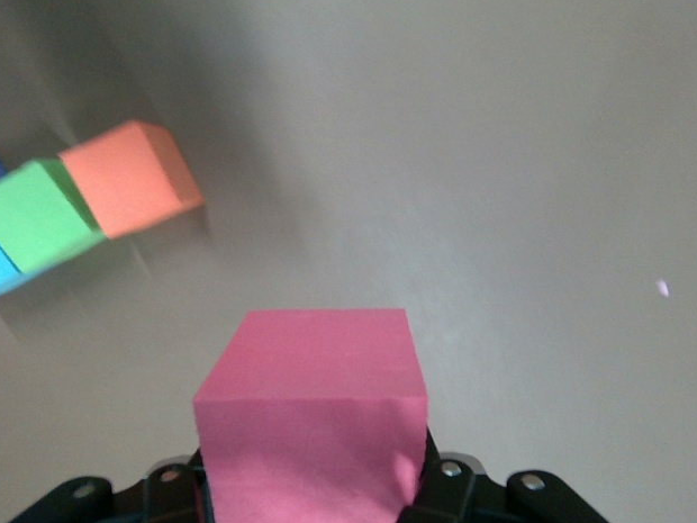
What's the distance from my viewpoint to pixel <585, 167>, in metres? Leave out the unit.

0.372

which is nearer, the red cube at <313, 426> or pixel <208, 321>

red cube at <313, 426>

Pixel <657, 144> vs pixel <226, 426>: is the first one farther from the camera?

yes

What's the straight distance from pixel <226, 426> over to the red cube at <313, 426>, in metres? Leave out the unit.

0.022

